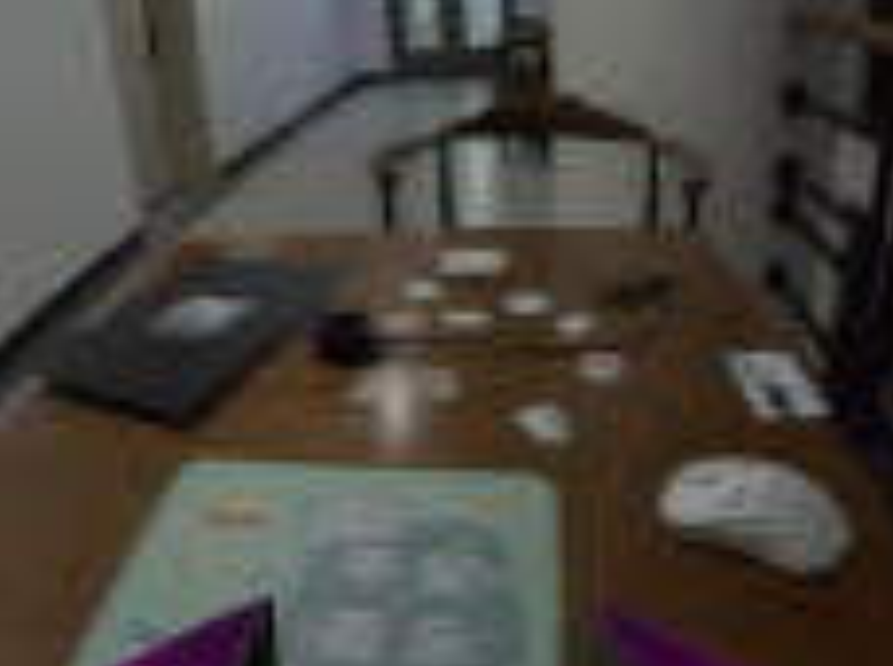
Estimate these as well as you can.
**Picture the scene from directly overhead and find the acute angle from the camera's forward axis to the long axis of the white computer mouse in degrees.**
59

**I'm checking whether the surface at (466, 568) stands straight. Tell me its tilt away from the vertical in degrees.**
89

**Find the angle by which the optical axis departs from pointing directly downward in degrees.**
62

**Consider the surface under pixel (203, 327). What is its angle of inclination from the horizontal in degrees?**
1

